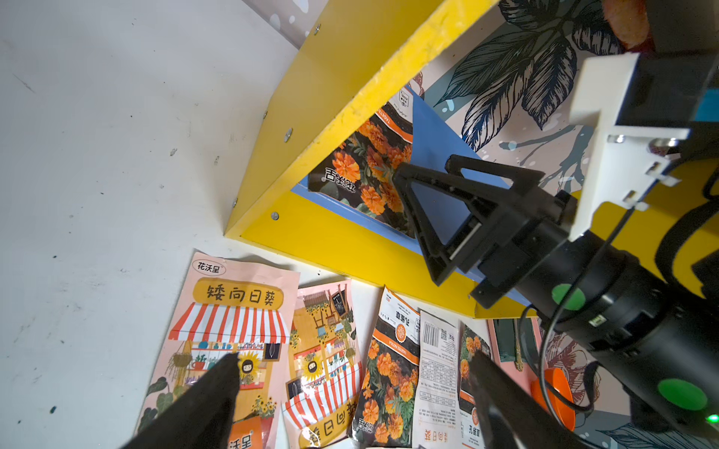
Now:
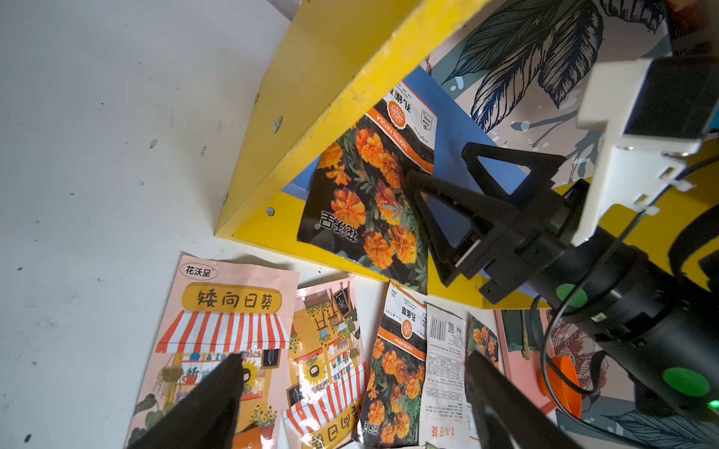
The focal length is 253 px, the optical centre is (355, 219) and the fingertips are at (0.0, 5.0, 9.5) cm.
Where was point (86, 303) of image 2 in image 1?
[109, 290]
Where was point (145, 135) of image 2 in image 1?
[164, 145]
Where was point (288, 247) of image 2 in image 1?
[290, 249]
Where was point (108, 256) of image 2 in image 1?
[129, 250]
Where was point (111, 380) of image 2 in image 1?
[127, 362]
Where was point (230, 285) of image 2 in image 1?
[237, 281]
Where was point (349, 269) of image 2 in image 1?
[347, 272]
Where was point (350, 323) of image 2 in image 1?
[347, 324]
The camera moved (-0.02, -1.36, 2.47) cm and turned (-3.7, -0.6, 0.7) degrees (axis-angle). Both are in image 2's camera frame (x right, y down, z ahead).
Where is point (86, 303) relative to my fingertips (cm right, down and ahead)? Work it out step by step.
In image 1: (109, 290)
Lens distortion: small
Without the rotation = (109, 290) rotated by (3.7, 0.6, -0.7) degrees = (119, 275)
Shift in x = 119 - 86 = 33 px
Pixels from centre = 119 - 355 = -236 px
Depth = (focal length * move right - pixels from centre * move ahead) / shift = (253 * (-0.02) - (-236) * 2.47) / 33 = (-5.06 - (-582.92)) / 33 = 577.86 / 33 = 17.5 cm
Right of the camera: about -18.7 cm
Down from the camera: about 5.5 cm
Offset = (right, down, depth) - fingertips = (-18.7, 5.5, 17.5) - (0.0, 5.0, 9.5) = (-18.7, 0.5, 8.0) cm
Between the fingers? no
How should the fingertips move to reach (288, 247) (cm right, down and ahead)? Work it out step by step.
In image 1: (290, 249)
Lens distortion: small
Without the rotation = (290, 249) rotated by (3.7, 0.6, -0.7) degrees = (293, 233)
Shift in y = 233 - 247 = -14 px
Pixels from centre = 233 - 219 = 14 px
Depth = (focal length * move down - pixels from centre * move ahead) / shift = (253 * (-1.36) - 14 * 2.47) / (-14) = (-344.08 - 34.58) / (-14) = -378.66 / (-14) = 27.0 cm
Right of the camera = (x - centre x) * depth / focal length = (288 - 355) * 27.0 / 253 = -7.2 cm
Down from the camera = (y - centre y) * depth / focal length = (247 - 219) * 27.0 / 253 = 3.0 cm
Offset = (right, down, depth) - fingertips = (-7.2, 3.0, 27.0) - (0.0, 5.0, 9.5) = (-7.2, -2.0, 17.5) cm
Between the fingers? no
